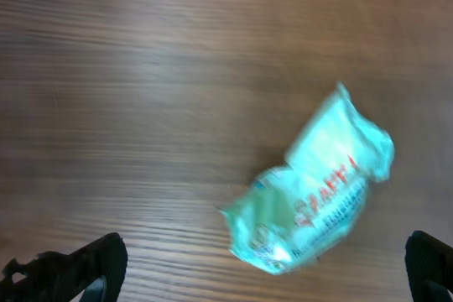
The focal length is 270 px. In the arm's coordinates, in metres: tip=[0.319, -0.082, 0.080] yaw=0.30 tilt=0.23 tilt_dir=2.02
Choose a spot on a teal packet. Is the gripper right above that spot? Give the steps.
Teal packet: at (294, 215)
Spot straight below the gripper: (269, 188)
Offset right in the image: about 0.013 m
Offset up in the image: about -0.011 m
Image right, in the arm's axes = (cos(yaw), sin(yaw)) = (cos(0.30), sin(0.30)) = (0.955, 0.296)
Image up, in the arm's axes = (-sin(yaw), cos(yaw)) = (-0.296, 0.955)
Move = offset right * image right + offset up * image up = 0.013 * (0.955, 0.296) + (-0.011) * (-0.296, 0.955) = (0.016, -0.007) m
Goal = tip + move = (0.319, -0.082) + (0.016, -0.007) = (0.335, -0.089) m
Distance to move = sqrt(0.016^2 + (-0.007)^2) = 0.017 m
Lined up (within 0.02 m)? 0.017 < 0.02, so yes
